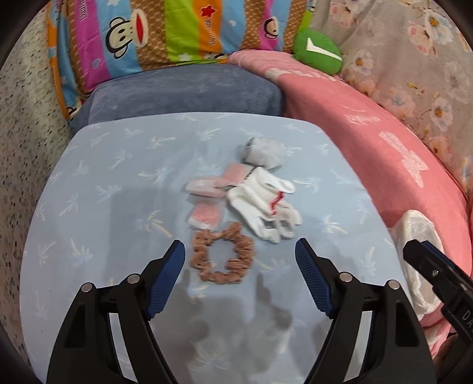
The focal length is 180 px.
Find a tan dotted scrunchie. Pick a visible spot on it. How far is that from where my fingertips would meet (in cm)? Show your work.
Where the fingertips would meet: pixel (240, 241), depth ≈ 13.1 cm
Tan dotted scrunchie: pixel (202, 239), depth ≈ 19.5 cm
Ahead = object depth - fingertip depth = 19.5 - 13.1 = 6.4 cm
Right of the fingertips ≈ -4.2 cm
Down from the fingertips ≈ 1.6 cm
Distance = sqrt(ahead^2 + right^2 + down^2) = sqrt(6.4^2 + (-4.2)^2 + 1.6^2) = 7.8 cm
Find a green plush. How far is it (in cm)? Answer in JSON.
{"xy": [324, 61], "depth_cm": 81.4}
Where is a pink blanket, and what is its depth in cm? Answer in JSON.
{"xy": [372, 143], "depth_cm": 39.0}
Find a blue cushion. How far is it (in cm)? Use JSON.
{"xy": [197, 87], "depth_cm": 50.9}
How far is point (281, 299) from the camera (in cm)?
17.5
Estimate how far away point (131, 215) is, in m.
0.208
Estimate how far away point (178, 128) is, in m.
0.332
